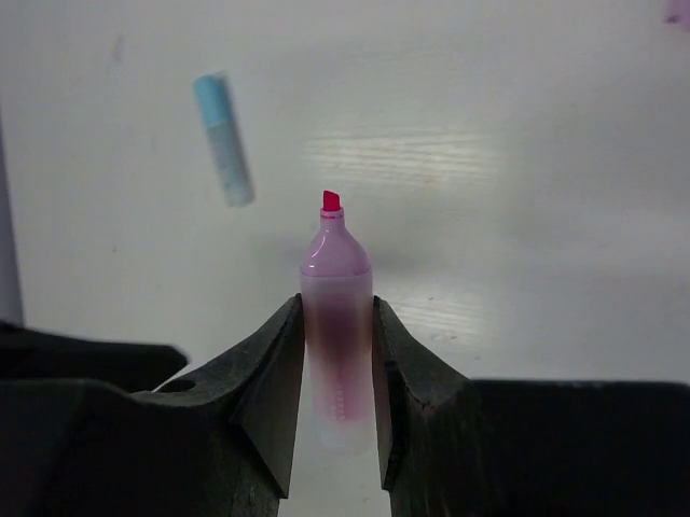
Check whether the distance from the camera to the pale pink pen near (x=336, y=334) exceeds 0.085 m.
yep
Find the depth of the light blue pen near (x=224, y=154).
around 38.3 cm
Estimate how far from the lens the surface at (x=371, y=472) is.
around 37.8 cm
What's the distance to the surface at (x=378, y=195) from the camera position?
around 33.4 cm
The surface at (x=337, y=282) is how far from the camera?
around 13.3 cm
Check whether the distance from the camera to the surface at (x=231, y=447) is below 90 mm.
yep
